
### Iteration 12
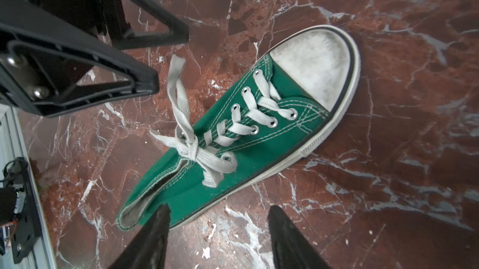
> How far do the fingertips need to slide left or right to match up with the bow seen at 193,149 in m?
0.018 to the left

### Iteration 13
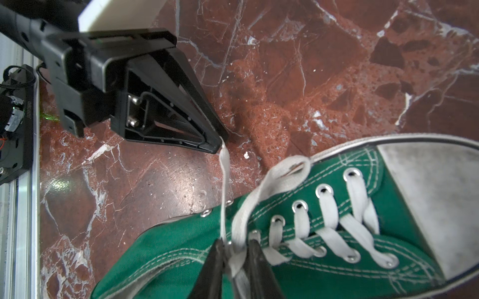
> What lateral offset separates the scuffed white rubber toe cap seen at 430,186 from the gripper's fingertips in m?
0.105 to the right

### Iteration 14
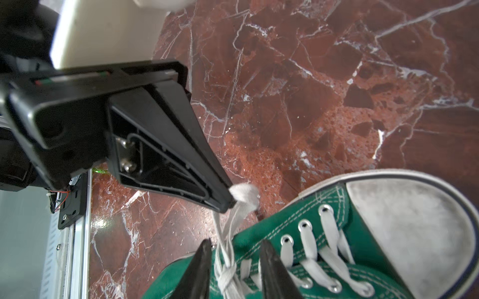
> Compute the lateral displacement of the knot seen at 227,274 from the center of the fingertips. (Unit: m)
0.003 to the left
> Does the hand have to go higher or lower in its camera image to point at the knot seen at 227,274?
down
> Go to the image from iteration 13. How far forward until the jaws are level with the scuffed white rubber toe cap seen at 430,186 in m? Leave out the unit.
0.009
